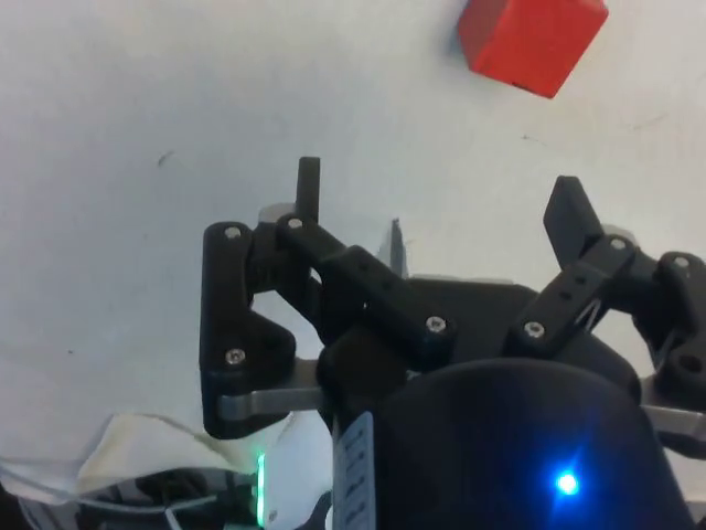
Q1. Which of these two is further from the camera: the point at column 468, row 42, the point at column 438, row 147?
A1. The point at column 438, row 147

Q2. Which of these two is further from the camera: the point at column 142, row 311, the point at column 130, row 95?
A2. The point at column 142, row 311

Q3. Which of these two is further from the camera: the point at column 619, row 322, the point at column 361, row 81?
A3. The point at column 619, row 322

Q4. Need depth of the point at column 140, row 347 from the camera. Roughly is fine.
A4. 54 centimeters

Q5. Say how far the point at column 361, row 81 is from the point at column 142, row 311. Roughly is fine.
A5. 25 centimeters

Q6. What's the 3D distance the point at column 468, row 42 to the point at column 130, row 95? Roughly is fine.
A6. 19 centimeters

